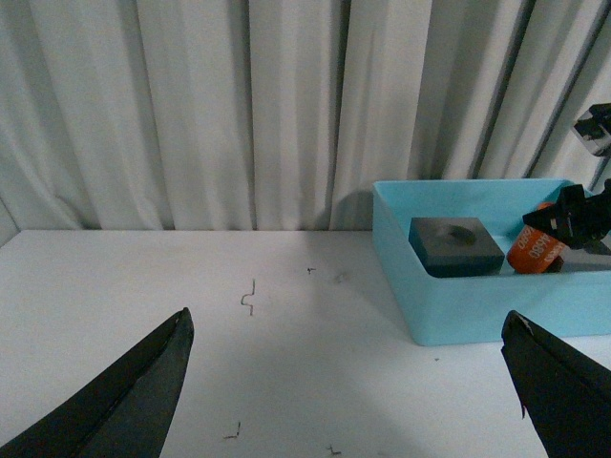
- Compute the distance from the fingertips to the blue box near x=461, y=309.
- 33.9 cm
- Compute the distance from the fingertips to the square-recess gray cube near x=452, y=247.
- 36.6 cm
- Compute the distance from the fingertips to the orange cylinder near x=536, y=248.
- 44.7 cm
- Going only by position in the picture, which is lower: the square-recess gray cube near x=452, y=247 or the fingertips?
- the fingertips
